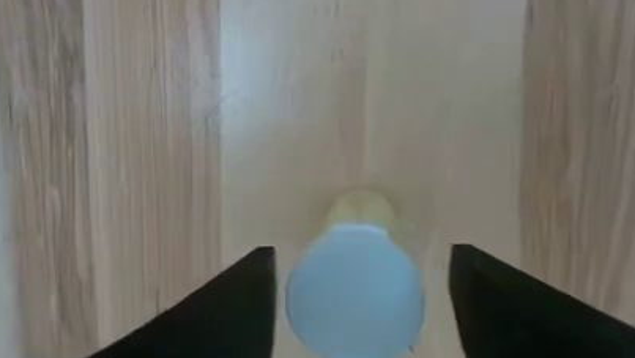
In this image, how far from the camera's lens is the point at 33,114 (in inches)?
6.90

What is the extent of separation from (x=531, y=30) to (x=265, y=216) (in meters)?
0.102

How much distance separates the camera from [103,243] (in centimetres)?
18.2

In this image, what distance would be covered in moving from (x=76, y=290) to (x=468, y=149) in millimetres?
147

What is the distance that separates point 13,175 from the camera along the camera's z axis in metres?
0.180

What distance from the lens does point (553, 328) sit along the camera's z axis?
6.7 centimetres

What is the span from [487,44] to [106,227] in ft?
0.463

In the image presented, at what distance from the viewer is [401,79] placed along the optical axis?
0.159 meters

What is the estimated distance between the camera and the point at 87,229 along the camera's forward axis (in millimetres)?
181

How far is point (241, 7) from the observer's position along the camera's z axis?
0.527 feet

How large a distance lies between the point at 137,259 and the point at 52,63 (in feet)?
0.237

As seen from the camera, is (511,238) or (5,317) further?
(5,317)

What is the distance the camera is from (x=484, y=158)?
0.526 ft

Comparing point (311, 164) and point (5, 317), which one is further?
point (5, 317)

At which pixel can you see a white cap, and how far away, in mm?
(356, 297), 98 mm

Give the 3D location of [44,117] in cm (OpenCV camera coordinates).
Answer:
(-9.3, -2.1, 17.5)

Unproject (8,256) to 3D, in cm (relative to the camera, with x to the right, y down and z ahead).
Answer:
(-11.3, 2.8, 18.6)
